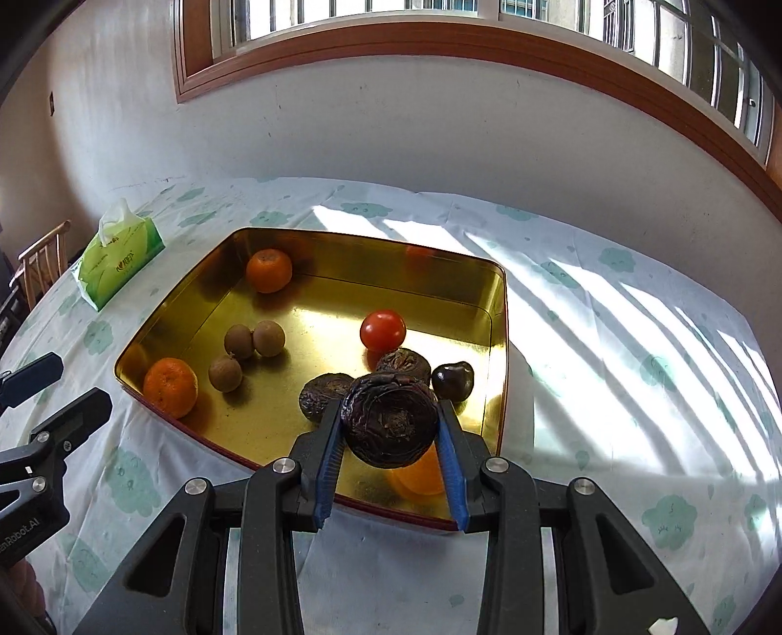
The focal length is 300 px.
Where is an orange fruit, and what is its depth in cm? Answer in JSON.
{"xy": [421, 474], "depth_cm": 13.3}
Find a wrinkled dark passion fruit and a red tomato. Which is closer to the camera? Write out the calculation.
Wrinkled dark passion fruit: pixel (390, 424), depth ≈ 10.5 cm
Red tomato: pixel (382, 330), depth ≈ 19.5 cm
Compare the depths: 10.5 < 19.5
Answer: wrinkled dark passion fruit
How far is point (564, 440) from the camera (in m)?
0.165
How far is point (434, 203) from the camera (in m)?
0.370
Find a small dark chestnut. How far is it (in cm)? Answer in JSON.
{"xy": [453, 380], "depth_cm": 17.4}
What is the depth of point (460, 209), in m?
0.360
